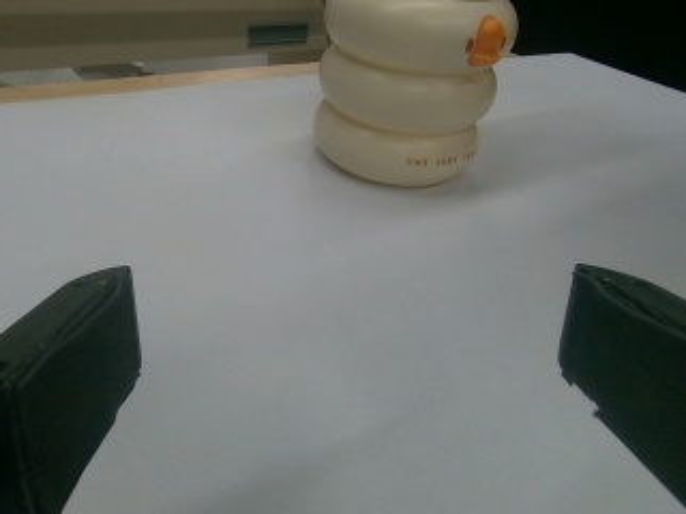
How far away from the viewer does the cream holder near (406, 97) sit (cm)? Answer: ~24.4 centimeters
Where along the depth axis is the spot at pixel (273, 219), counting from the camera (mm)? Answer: ~238 millimeters
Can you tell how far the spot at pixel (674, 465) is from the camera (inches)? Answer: ~2.9 inches
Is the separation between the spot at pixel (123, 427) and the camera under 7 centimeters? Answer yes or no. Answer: no
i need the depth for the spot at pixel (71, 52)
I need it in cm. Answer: ~116.9 centimeters
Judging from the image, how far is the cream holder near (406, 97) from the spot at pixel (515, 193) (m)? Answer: ~0.099 meters
